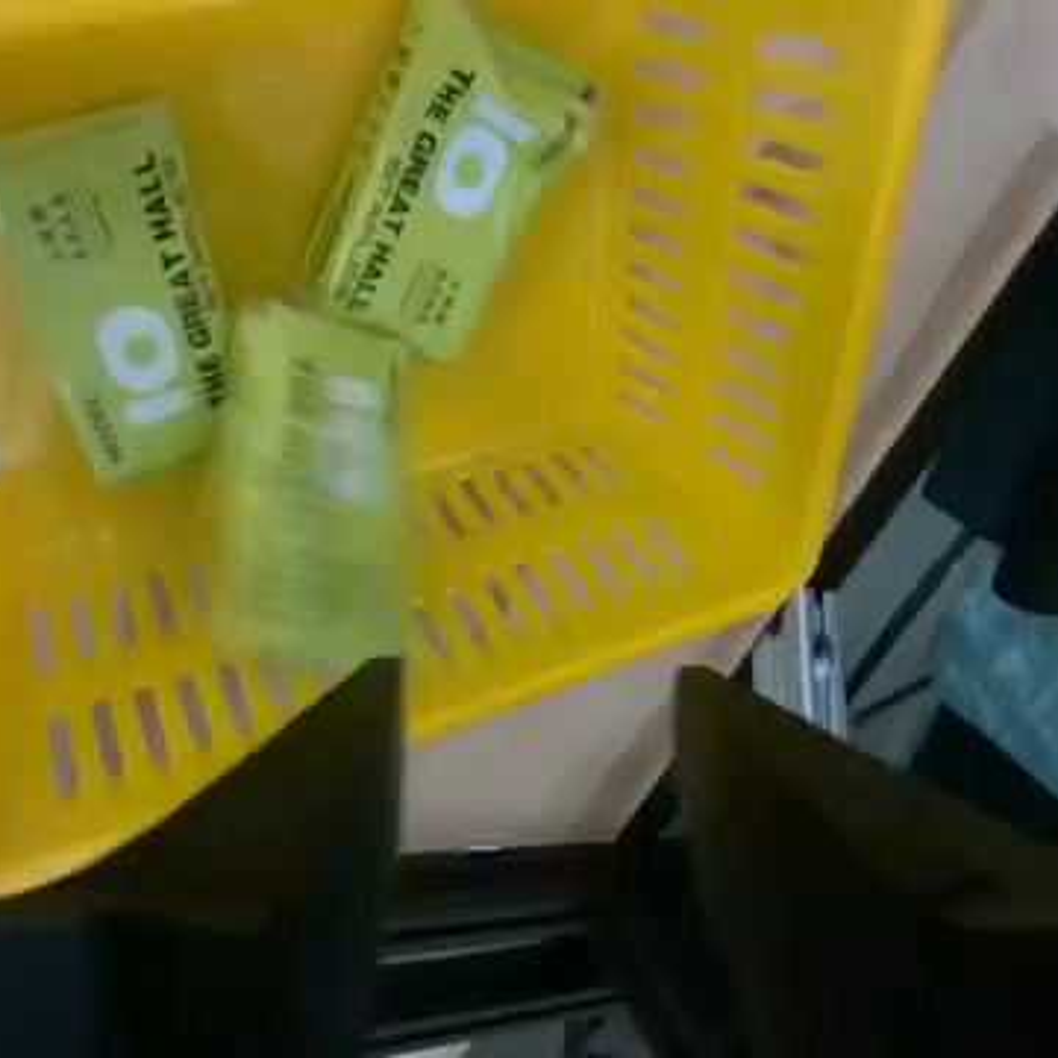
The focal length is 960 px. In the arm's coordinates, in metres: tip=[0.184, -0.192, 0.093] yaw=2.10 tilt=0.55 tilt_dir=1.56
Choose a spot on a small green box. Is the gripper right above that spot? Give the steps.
Small green box: at (77, 177)
Where the gripper would land: (248, 352)
Gap right in the picture ≈ -0.024 m
Gap up in the picture ≈ 0.036 m
Picture right, in the arm's axes = (cos(yaw), sin(yaw)) = (cos(2.10), sin(2.10)) = (-0.505, 0.863)
Picture up, in the arm's axes = (-sin(yaw), cos(yaw)) = (-0.863, -0.505)
Move = gap right · picture right + gap up · picture up = -0.024 · (-0.505, 0.863) + 0.036 · (-0.863, -0.505) = (-0.019, -0.039) m
Goal = tip + move = (0.184, -0.192) + (-0.019, -0.039) = (0.165, -0.231) m
Distance to move = √((-0.019)² + (-0.039)²) = 0.043 m
Lined up (within 0.02 m)? 0.043 ≥ 0.02, so no
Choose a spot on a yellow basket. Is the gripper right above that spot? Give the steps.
Yellow basket: at (645, 348)
Where the gripper would land: (248, 352)
Gap right in the picture ≈ 0.106 m
Gap up in the picture ≈ -0.024 m
Picture right, in the arm's axes = (cos(yaw), sin(yaw)) = (cos(2.10), sin(2.10)) = (-0.505, 0.863)
Picture up, in the arm's axes = (-sin(yaw), cos(yaw)) = (-0.863, -0.505)
Move = gap right · picture right + gap up · picture up = 0.106 · (-0.505, 0.863) + (-0.024) · (-0.863, -0.505) = (-0.033, 0.104) m
Goal = tip + move = (0.184, -0.192) + (-0.033, 0.104) = (0.151, -0.088) m
Distance to move = √((-0.033)² + 0.104²) = 0.109 m
Lined up (within 0.02 m)? 0.109 ≥ 0.02, so no
